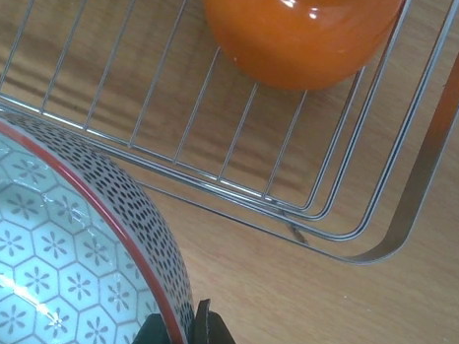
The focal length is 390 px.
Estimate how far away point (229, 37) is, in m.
0.220
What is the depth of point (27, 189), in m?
0.127
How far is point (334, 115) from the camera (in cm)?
26.6
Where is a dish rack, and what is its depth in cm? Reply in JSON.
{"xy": [229, 179], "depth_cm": 26.6}
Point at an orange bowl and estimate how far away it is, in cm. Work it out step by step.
Position in the image: (298, 27)
Endpoints: (210, 26), (391, 26)
Apparent size = 391 - 210 = 181 px
Real size ~ 9.9 cm
Distance from the camera = focal length * real size / apparent size = 390 * 9.9 / 181 = 21.3 cm
